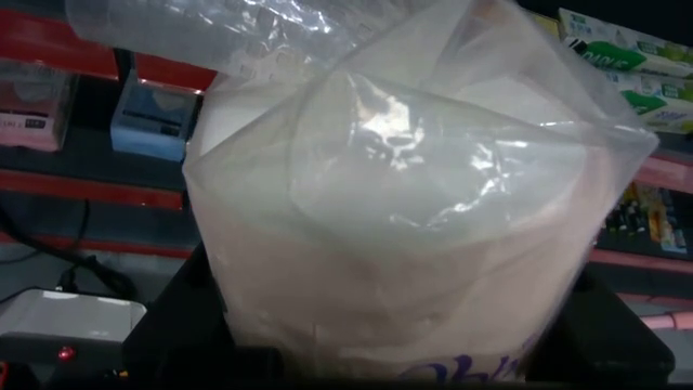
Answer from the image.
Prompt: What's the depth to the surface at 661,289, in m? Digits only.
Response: 1.203

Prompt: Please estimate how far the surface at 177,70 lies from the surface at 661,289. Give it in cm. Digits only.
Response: 157.5

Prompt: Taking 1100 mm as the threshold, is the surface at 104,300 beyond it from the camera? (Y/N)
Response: N.

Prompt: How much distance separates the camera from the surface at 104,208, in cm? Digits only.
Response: 93.8

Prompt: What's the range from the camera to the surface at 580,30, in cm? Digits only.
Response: 36.5

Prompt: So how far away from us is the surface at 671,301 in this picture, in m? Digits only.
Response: 1.215

